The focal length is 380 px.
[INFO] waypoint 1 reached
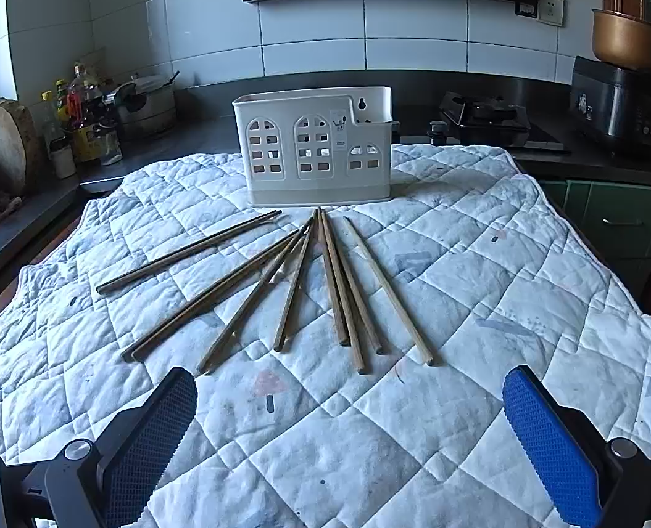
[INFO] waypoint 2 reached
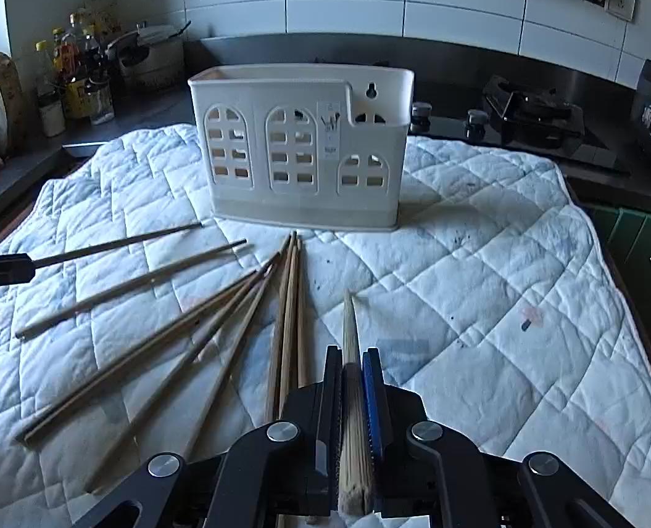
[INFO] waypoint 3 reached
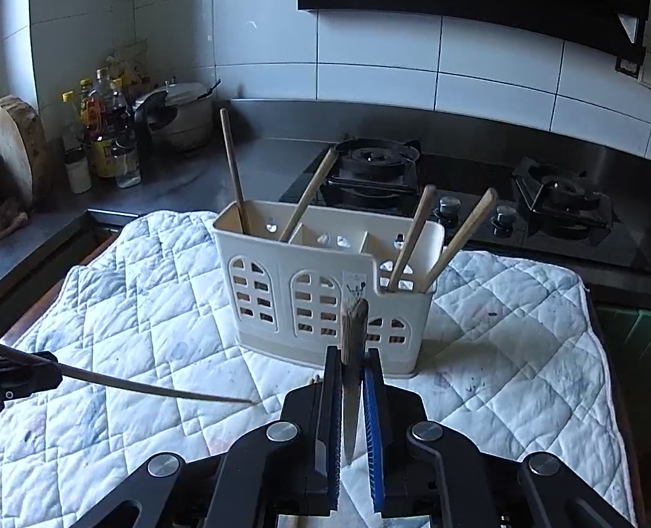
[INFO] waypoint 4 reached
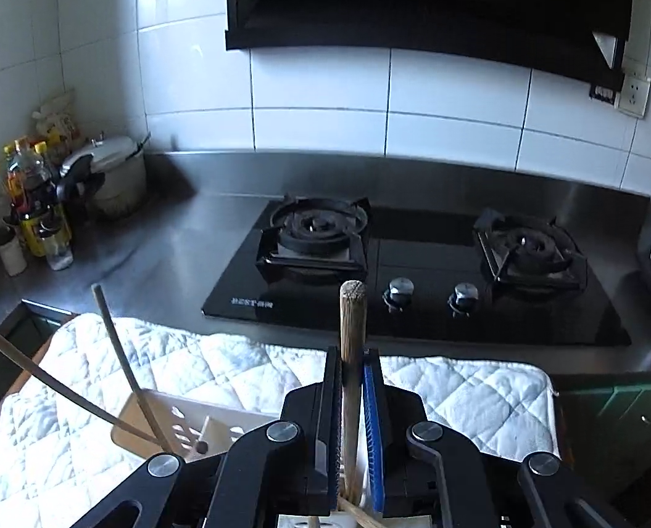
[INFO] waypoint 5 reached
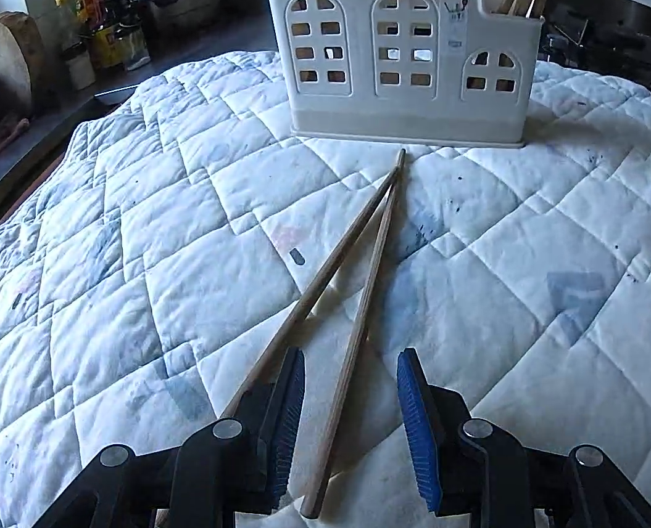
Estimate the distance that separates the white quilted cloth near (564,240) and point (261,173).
~21.0 cm
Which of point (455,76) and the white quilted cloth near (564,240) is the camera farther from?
That would be point (455,76).
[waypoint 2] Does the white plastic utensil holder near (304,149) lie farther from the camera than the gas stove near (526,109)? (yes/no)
no
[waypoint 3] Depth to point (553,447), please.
Around 27.5 cm.
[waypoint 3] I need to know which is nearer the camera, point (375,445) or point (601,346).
Point (375,445), I think.
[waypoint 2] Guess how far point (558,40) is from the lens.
Estimated at 77.2 cm.
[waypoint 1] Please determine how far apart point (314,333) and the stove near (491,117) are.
I get 83.0 cm.
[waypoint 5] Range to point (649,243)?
18.0 cm, roughly.
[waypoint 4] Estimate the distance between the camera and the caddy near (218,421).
Roughly 27.6 cm from the viewpoint.
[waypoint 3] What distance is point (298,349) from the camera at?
Its depth is about 36.5 cm.
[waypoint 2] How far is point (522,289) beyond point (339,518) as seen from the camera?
12.5 cm farther.
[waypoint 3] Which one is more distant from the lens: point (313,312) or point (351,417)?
Point (313,312) is deeper.
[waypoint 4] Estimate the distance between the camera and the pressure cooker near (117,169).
The camera is 81.6 cm from the pressure cooker near (117,169).
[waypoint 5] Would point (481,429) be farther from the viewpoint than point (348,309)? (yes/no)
no
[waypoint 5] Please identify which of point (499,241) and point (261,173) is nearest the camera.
Going with point (499,241).
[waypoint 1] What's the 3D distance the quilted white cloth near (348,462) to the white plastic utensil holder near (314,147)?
Straight line: 35.8 cm.
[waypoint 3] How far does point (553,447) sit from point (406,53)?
About 93.4 cm.
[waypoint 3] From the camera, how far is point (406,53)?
86.9 cm.
